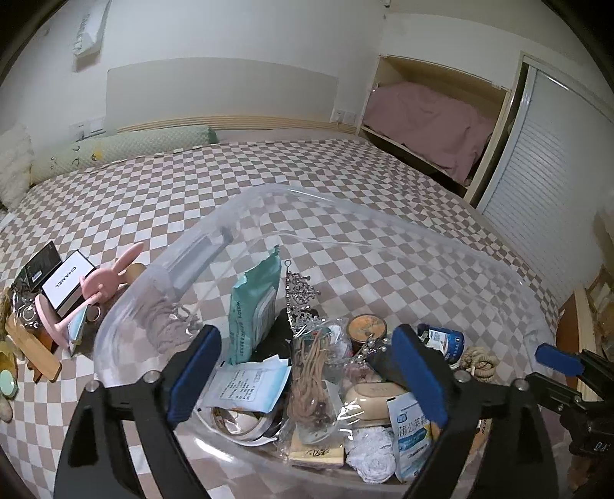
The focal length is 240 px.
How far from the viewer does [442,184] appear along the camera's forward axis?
1008 millimetres

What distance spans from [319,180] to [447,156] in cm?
65.9

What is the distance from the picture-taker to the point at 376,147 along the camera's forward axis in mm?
1201

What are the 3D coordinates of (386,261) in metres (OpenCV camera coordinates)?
(0.183, -0.004, 0.506)

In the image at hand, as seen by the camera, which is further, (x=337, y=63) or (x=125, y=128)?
(x=337, y=63)

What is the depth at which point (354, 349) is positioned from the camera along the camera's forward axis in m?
0.292

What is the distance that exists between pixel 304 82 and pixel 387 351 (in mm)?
1245

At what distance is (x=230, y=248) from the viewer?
0.447 meters

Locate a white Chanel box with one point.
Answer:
(67, 278)

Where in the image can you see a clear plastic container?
(384, 227)

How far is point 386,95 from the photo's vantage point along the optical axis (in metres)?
1.042

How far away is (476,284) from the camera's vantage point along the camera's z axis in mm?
503

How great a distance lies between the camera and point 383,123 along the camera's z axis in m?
1.127

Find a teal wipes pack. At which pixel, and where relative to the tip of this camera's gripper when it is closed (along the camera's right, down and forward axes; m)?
[253,307], offset (-0.053, 0.012, 0.112)

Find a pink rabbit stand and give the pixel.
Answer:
[96,292]

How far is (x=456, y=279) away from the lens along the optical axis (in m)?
0.502

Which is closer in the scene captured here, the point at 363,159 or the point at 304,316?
the point at 304,316

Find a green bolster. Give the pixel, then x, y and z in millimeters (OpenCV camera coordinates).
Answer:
(123, 154), at (-713, -430, 649)

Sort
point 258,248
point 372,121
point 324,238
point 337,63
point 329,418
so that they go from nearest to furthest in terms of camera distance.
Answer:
point 329,418
point 258,248
point 324,238
point 337,63
point 372,121

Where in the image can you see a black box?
[40, 265]

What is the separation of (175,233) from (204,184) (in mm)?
236

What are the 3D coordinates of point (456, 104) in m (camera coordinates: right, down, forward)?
(0.725, -0.757, 0.760)

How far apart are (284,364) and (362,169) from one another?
0.871 meters
